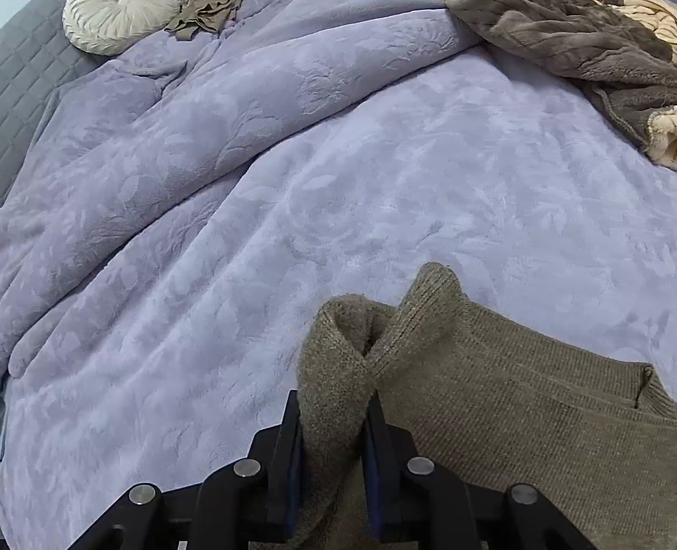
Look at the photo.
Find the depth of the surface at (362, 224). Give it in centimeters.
about 25.5 centimetres
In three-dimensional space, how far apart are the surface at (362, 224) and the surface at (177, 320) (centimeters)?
about 17.9 centimetres
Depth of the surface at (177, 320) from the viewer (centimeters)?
about 28.2 centimetres
